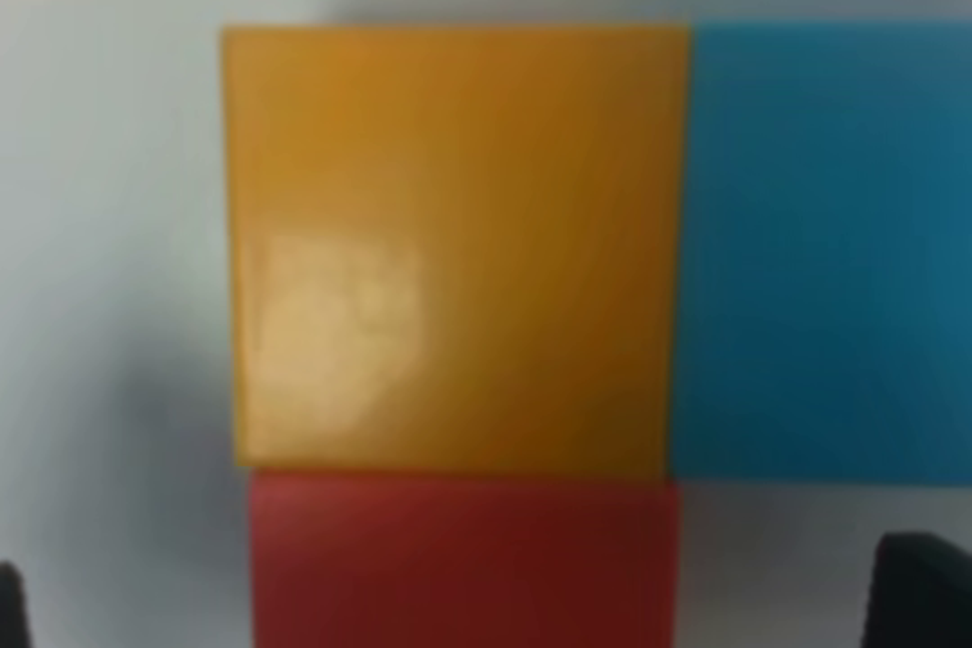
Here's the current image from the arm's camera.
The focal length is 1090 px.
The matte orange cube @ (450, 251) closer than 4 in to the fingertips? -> Yes.
